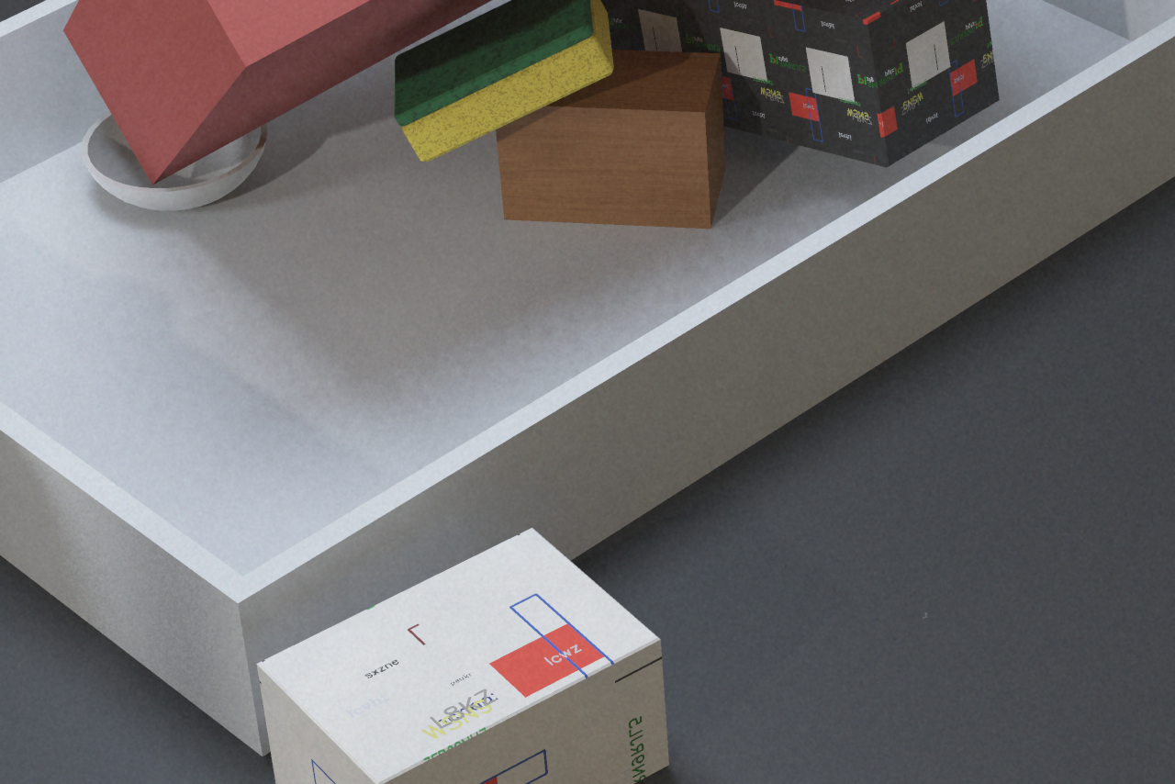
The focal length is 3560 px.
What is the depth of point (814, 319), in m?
1.44
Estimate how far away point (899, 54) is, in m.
1.52
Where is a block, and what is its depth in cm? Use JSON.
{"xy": [622, 147], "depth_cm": 155.2}
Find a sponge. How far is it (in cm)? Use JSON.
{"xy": [498, 70], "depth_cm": 151.1}
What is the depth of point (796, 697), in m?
1.33
